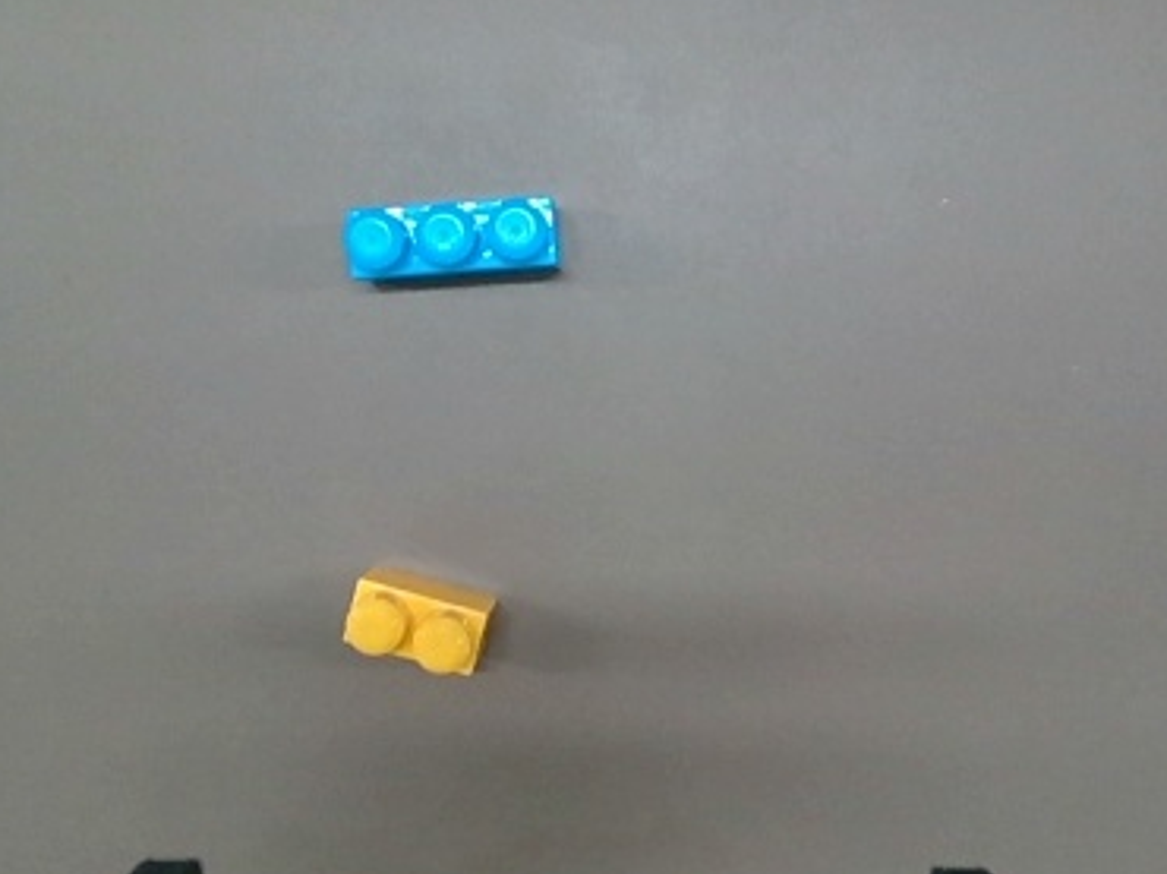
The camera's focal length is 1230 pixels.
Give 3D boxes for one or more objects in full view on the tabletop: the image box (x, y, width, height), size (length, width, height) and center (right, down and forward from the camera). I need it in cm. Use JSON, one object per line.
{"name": "yellow toy brick", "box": [344, 568, 154, 107], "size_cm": [6.3, 3.3, 5.0], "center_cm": [-7.6, 8.5, 58.6]}

